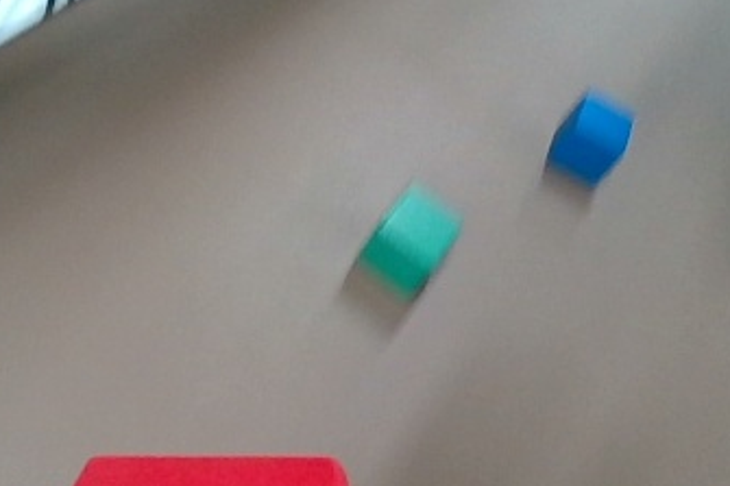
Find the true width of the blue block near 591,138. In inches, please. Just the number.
2.1
